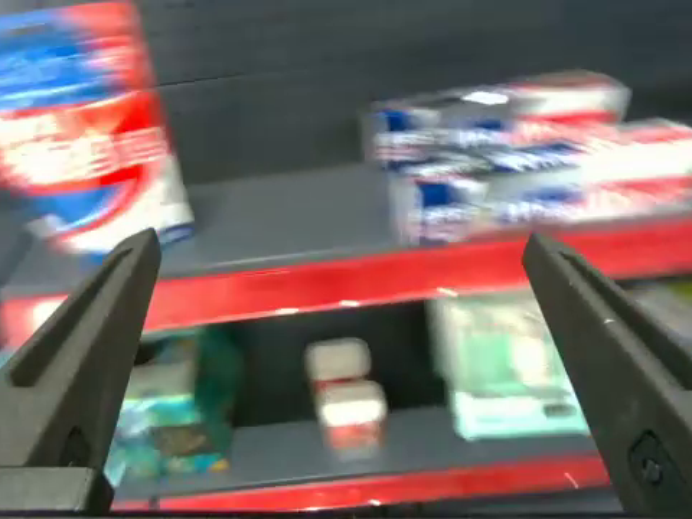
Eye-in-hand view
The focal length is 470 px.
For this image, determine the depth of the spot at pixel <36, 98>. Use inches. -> roughly 12.2 in
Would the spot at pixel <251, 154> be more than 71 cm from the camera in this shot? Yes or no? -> no
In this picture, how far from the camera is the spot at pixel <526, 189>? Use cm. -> roughly 35.0 cm
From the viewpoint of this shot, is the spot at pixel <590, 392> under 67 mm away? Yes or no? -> no
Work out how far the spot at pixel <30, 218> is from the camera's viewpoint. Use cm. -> roughly 44.0 cm
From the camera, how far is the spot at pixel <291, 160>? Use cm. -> roughly 50.2 cm
